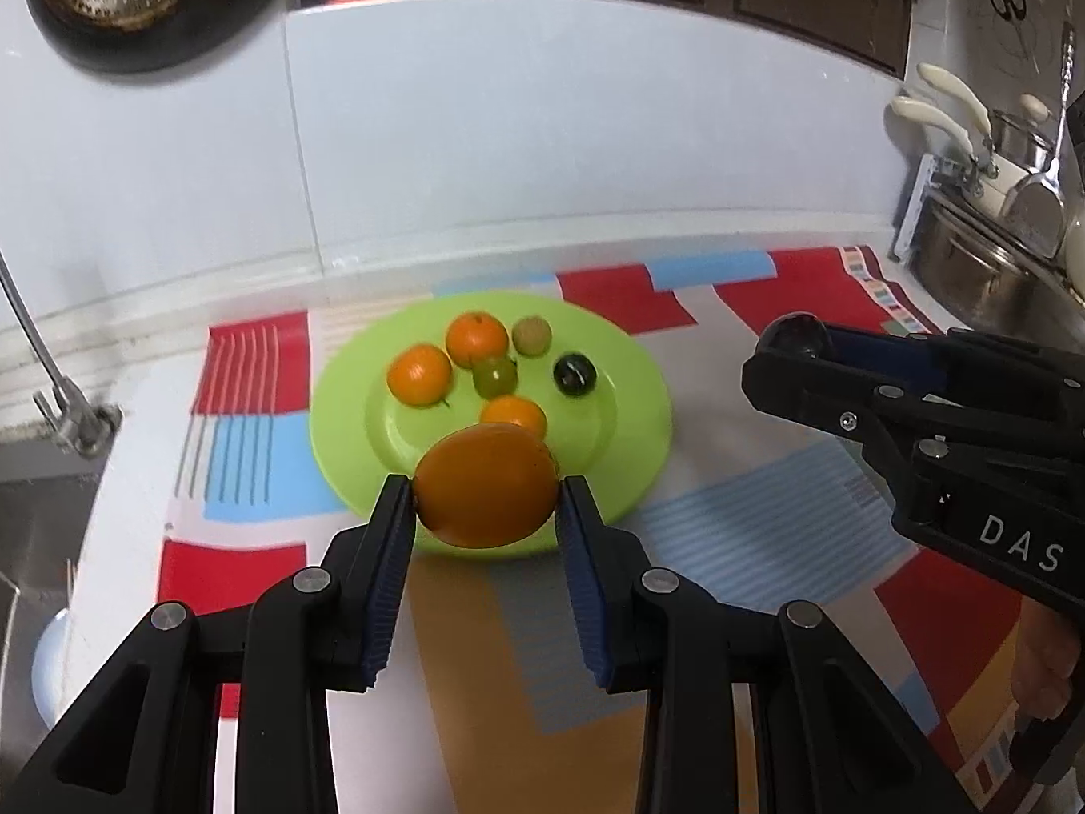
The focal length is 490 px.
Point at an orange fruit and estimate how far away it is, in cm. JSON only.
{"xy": [488, 483], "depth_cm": 10.4}
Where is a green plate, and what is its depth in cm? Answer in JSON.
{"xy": [608, 436], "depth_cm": 27.6}
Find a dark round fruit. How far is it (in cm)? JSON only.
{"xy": [572, 371], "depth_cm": 29.6}
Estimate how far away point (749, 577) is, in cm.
20.8
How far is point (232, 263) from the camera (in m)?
0.35
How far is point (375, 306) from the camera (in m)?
0.37
